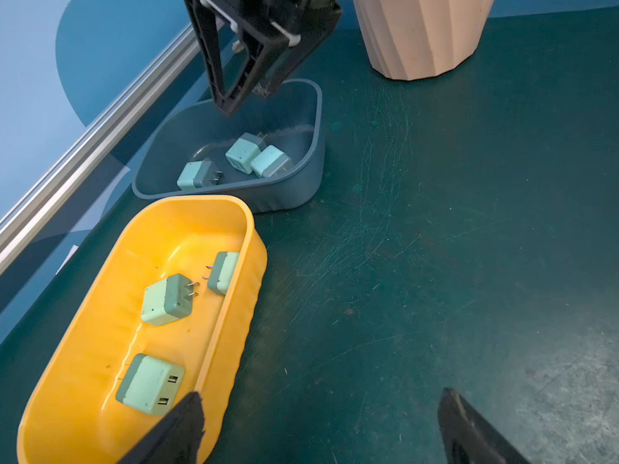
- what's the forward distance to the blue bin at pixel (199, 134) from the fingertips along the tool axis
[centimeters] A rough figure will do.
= 38
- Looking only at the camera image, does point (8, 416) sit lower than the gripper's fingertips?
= yes
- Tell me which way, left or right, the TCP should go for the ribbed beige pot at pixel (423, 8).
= right
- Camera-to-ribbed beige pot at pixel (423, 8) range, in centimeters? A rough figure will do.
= 30
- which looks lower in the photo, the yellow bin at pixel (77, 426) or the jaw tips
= the yellow bin at pixel (77, 426)
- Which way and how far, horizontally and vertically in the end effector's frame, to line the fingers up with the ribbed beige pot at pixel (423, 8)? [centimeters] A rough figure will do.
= right 11 / up 15
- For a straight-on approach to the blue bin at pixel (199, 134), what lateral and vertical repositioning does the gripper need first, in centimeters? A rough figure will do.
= left 18 / up 2
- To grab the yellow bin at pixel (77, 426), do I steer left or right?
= left
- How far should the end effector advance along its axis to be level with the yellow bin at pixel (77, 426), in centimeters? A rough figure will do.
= 8
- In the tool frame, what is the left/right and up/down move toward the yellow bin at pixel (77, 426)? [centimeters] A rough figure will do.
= left 21 / down 16
